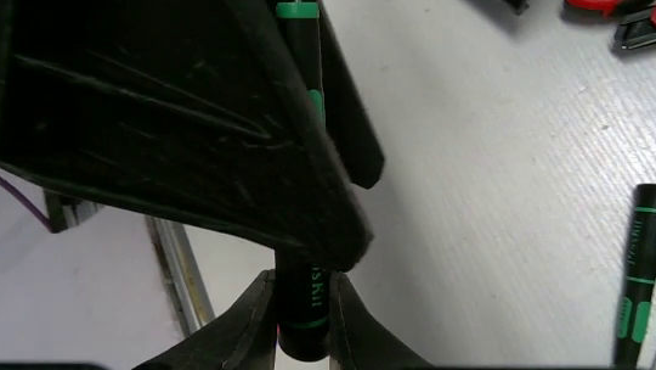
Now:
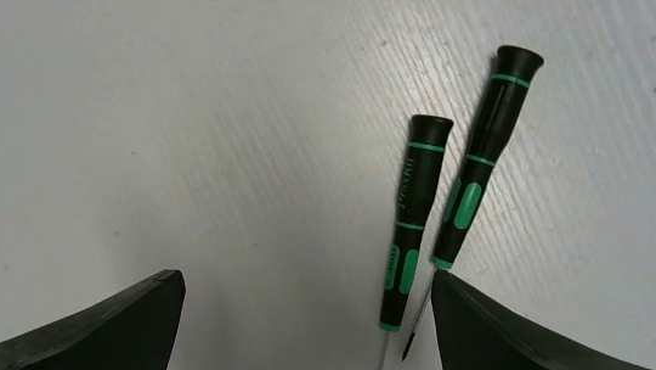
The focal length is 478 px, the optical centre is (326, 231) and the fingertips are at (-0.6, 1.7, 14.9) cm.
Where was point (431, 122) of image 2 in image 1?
out of view
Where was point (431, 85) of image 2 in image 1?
[654, 158]
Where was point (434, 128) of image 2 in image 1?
out of view
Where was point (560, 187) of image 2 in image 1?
out of view
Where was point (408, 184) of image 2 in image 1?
[637, 243]
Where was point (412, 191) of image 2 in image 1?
[641, 249]
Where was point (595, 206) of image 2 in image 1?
out of view
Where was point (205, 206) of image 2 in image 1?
[449, 264]
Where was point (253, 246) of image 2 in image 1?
[490, 297]
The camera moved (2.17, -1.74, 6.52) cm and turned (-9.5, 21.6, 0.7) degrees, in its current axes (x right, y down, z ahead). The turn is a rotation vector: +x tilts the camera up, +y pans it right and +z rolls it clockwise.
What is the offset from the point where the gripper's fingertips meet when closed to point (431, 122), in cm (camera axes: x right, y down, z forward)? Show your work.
In image 1: out of view, so can't triangulate
Estimated depth ≈ 20.2 cm
Right of the camera = (x - centre x) · depth / focal length = (431 - 326) · 20.2 / 478 = 4.4 cm
Down from the camera = (y - centre y) · depth / focal length = (122 - 231) · 20.2 / 478 = -4.6 cm
Offset = (right, down, depth) - fingertips = (4.4, -4.6, 20.2) - (-0.6, 1.7, 14.9) = (5.0, -6.3, 5.3) cm
Between the fingers? no
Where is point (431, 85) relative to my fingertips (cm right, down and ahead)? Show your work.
In image 1: (654, 158)
Lens distortion: small
With the camera's turn undone = (654, 158) rotated by (9.5, -21.6, -0.7) degrees = (440, 89)
Shift in x = 440 - 431 = 9 px, too small to triangulate
Estimated depth ≈ 21.4 cm
Right of the camera = (x - centre x) · depth / focal length = (431 - 326) · 21.4 / 478 = 4.7 cm
Down from the camera = (y - centre y) · depth / focal length = (85 - 231) · 21.4 / 478 = -6.5 cm
Offset = (right, down, depth) - fingertips = (4.7, -6.5, 21.4) - (-0.6, 1.7, 14.9) = (5.3, -8.2, 6.5) cm
Between the fingers? no
